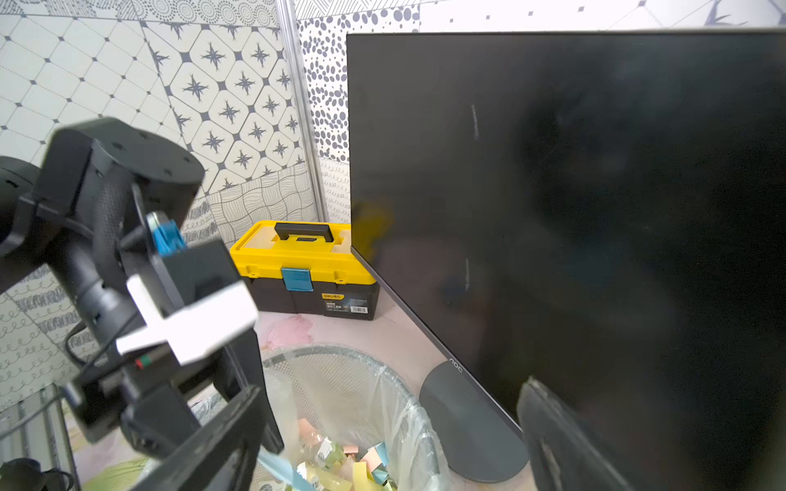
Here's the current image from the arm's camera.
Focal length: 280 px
For the fingertips to be even with the monitor, the arm must advance 15.6 cm.
The off-center distance of the monitor from the gripper centerline is 14.0 cm to the right.
